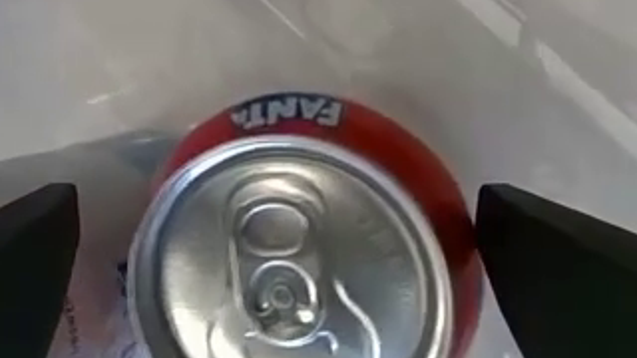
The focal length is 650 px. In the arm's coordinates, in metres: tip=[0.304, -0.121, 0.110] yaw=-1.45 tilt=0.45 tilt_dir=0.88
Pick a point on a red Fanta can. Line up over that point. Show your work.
Red Fanta can: at (295, 267)
Spot straight below the gripper: (287, 215)
Gap right in the image ≈ 0.001 m
Gap up in the image ≈ -0.008 m
Image right, in the arm's axes = (cos(yaw), sin(yaw)) = (cos(-1.45), sin(-1.45)) = (0.121, -0.993)
Image up, in the arm's axes = (-sin(yaw), cos(yaw)) = (0.993, 0.121)
Move = gap right · image right + gap up · image up = 0.001 · (0.121, -0.993) + (-0.008) · (0.993, 0.121) = (-0.008, -0.002) m
Target = tip + move = (0.304, -0.121) + (-0.008, -0.002) = (0.296, -0.123) m
Distance to move = √((-0.008)² + (-0.002)²) = 0.008 m
Lined up before the move (within 0.02 m)? 0.008 < 0.02, so yes
